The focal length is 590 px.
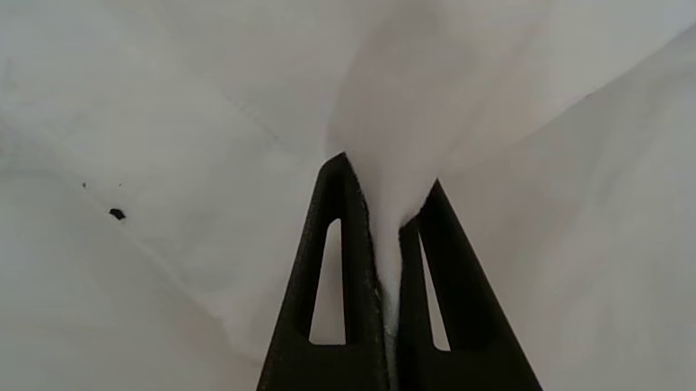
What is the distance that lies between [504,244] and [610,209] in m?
0.035

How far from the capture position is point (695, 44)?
0.215 meters

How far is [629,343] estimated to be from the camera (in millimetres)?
162

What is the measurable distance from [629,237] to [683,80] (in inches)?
2.72

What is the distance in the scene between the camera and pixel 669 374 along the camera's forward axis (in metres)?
0.161

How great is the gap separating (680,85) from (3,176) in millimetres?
219

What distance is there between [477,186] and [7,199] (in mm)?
136

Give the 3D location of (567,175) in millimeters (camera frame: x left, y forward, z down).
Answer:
(-67, 183, -6)

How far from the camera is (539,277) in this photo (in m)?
0.168

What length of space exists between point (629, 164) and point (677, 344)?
5.5cm

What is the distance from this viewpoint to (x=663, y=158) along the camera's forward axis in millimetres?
190

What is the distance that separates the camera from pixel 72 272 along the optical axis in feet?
0.495

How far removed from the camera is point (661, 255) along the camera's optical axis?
0.175 metres

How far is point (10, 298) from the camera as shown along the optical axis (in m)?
0.146

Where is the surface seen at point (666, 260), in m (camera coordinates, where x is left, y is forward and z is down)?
(-0.093, 0.175, 0.019)

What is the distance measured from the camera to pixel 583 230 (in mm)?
175

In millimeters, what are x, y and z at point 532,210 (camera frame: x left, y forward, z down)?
(-55, 177, 4)
